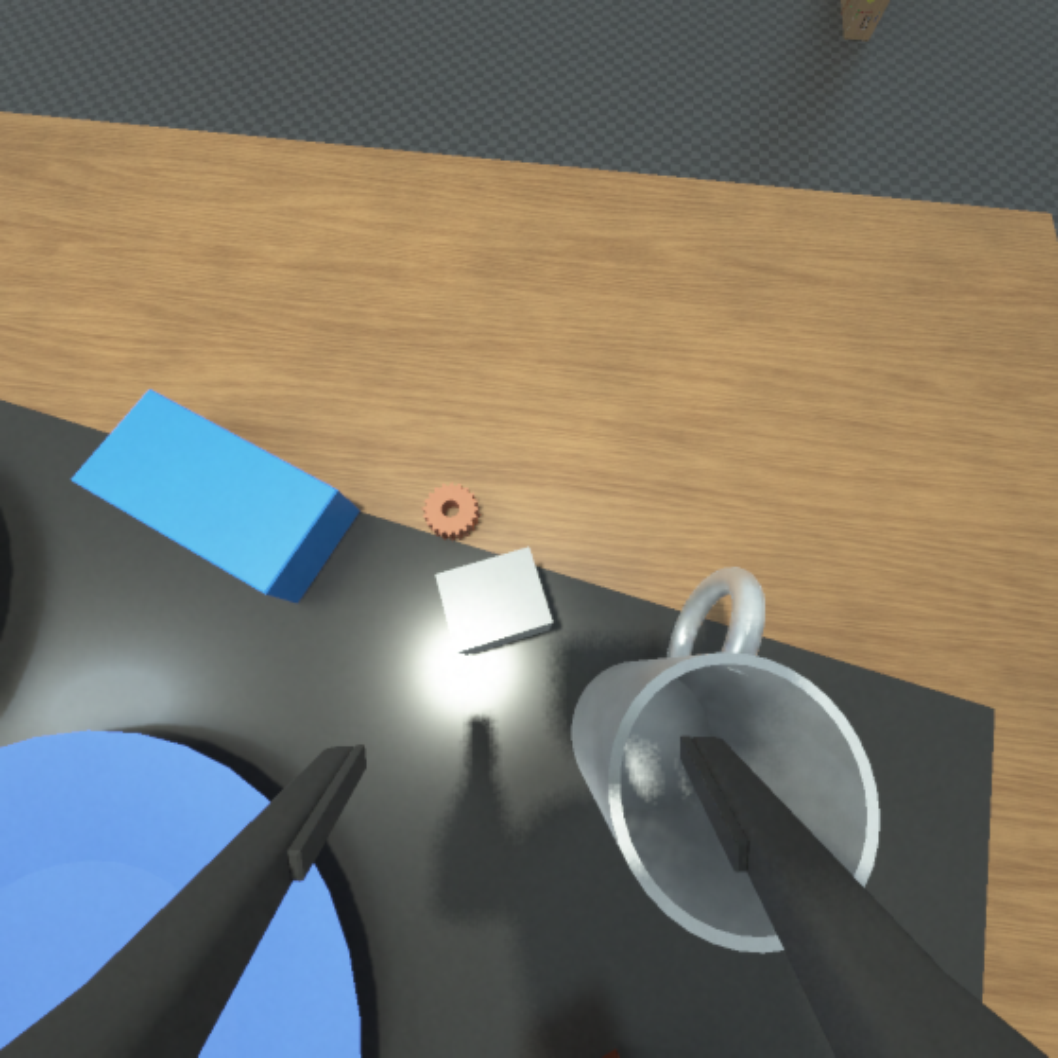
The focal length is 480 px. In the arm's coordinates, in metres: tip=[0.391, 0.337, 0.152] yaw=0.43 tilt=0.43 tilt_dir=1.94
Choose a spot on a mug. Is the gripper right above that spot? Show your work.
Mug: at (756, 728)
Where the gripper would land: (526, 707)
Error right in the image ~ 0.085 m
Error up in the image ~ -0.005 m
Image right, in the arm's axes = (cos(yaw), sin(yaw)) = (cos(0.43), sin(0.43)) = (0.909, 0.417)
Image up, in the arm's axes = (-sin(yaw), cos(yaw)) = (-0.417, 0.909)
Move = error right * image right + error up * image up = 0.085 * (0.909, 0.417) + (-0.005) * (-0.417, 0.909) = (0.079, 0.031) m
New position = tip + move = (0.391, 0.337) + (0.079, 0.031) = (0.470, 0.368) m
Length of the move = sqrt(0.079**2 + 0.031**2) = 0.085 m
Lined up (within 0.02 m)? 0.085 >= 0.02, so no
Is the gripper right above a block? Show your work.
Block: at (494, 601)
Where the gripper would land: (526, 707)
Error right in the image ~ -0.012 m
Error up in the image ~ 0.046 m
Image right, in the arm's axes = (cos(yaw), sin(yaw)) = (cos(0.43), sin(0.43)) = (0.909, 0.417)
Image up, in the arm's axes = (-sin(yaw), cos(yaw)) = (-0.417, 0.909)
Move = error right * image right + error up * image up = -0.012 * (0.909, 0.417) + 0.046 * (-0.417, 0.909) = (-0.030, 0.037) m
New position = tip + move = (0.391, 0.337) + (-0.030, 0.037) = (0.361, 0.374) m
Length of the move = sqrt((-0.030)**2 + 0.037**2) = 0.048 m
Lined up (within 0.02 m)? 0.048 >= 0.02, so no
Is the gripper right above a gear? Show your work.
Gear: at (444, 505)
Where the gripper would land: (526, 707)
Error right in the image ~ -0.040 m
Error up in the image ~ 0.102 m
Image right, in the arm's axes = (cos(yaw), sin(yaw)) = (cos(0.43), sin(0.43)) = (0.909, 0.417)
Image up, in the arm's axes = (-sin(yaw), cos(yaw)) = (-0.417, 0.909)
Move = error right * image right + error up * image up = -0.040 * (0.909, 0.417) + 0.102 * (-0.417, 0.909) = (-0.079, 0.076) m
New position = tip + move = (0.391, 0.337) + (-0.079, 0.076) = (0.312, 0.413) m
Length of the move = sqrt((-0.079)**2 + 0.076**2) = 0.110 m
Lined up (within 0.02 m)? 0.110 >= 0.02, so no
